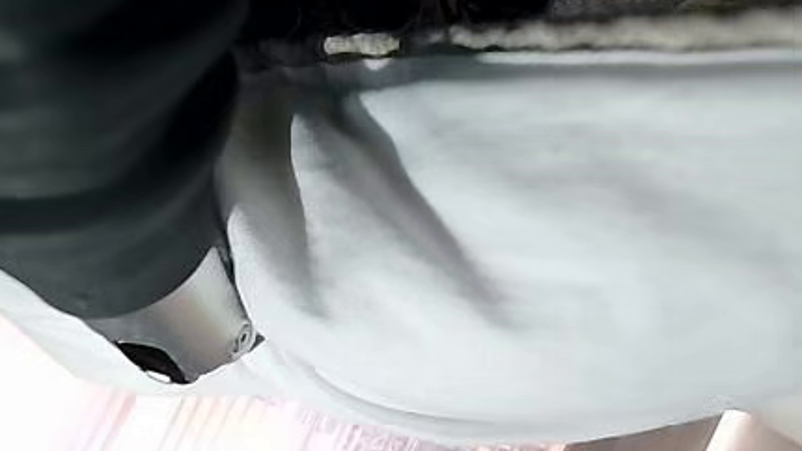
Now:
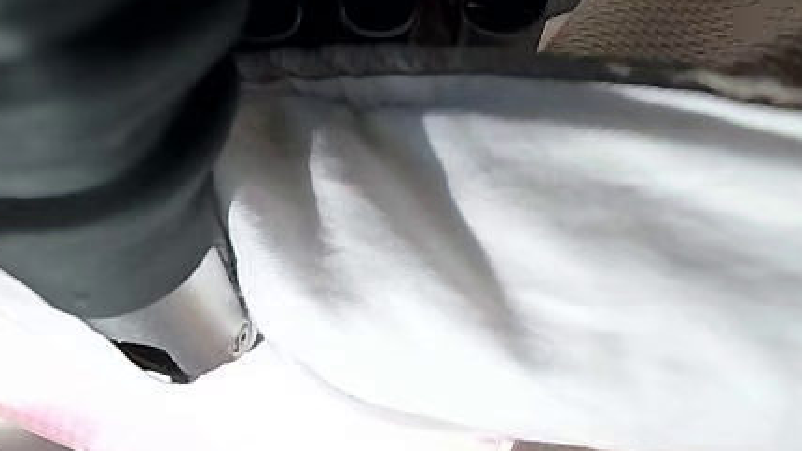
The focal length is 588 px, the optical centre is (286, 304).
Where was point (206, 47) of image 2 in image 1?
on the gripper
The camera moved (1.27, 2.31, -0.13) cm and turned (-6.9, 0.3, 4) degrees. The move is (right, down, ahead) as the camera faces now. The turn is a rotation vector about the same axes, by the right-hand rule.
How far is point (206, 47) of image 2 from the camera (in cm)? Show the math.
In image 1: it moves with the camera, so can't triangulate
Estimated depth ≈ 7.0 cm
